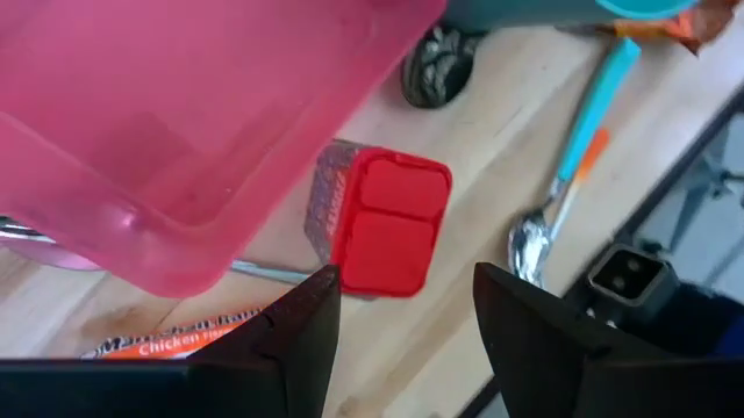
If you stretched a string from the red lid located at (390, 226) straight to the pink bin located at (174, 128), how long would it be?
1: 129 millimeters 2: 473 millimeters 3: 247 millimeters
1
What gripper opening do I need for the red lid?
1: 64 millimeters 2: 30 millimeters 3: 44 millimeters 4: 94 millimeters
3
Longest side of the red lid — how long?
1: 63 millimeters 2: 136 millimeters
1
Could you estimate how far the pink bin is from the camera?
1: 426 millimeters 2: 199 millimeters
2
